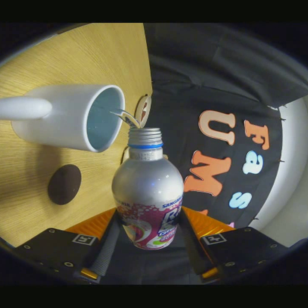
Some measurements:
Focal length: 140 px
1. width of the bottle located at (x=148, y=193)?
Around 2.5 in, I'd say.
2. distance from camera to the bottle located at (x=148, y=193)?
Estimated at 4.0 in.
